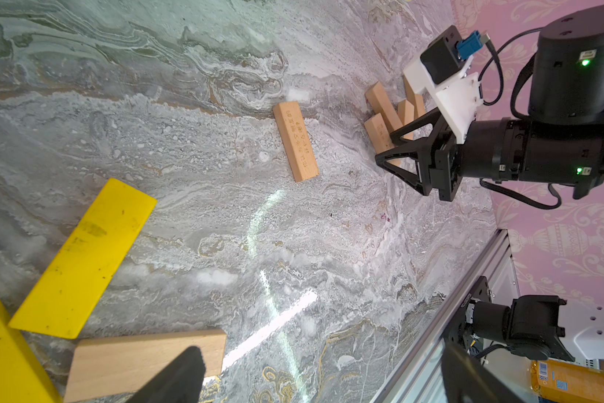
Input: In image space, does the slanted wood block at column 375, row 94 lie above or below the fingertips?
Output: The slanted wood block at column 375, row 94 appears above the fingertips in the image.
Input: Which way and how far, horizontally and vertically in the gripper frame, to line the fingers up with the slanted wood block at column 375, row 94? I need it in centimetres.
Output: It's 7.3 cm right and 7.5 cm up.
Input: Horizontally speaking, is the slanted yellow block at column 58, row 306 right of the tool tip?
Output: nope
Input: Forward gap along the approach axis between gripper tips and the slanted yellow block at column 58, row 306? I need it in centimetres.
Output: 4.2 cm or so.
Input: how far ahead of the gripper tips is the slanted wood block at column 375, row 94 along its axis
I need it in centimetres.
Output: 31.0 cm ahead.
